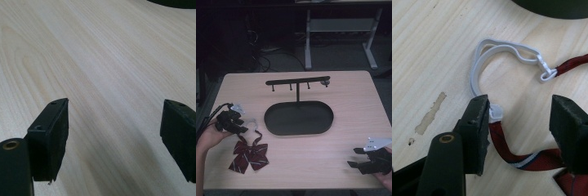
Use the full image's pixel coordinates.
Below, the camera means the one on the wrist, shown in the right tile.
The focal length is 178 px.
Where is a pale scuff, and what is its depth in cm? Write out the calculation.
Position in the image: (430, 114)
Edge pixels: (417, 133), (445, 94)
Size in the image = sqrt((445 - 417)^2 + (133 - 94)^2) = 48 px
Real size: about 3.9 cm
Depth = focal length * real size / size in the image = 178 * 3.9 / 48 = 14.5 cm
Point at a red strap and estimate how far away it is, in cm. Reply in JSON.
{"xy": [522, 158], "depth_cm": 13.2}
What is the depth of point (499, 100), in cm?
14.2
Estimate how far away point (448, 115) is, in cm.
14.3
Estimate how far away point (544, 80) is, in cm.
13.3
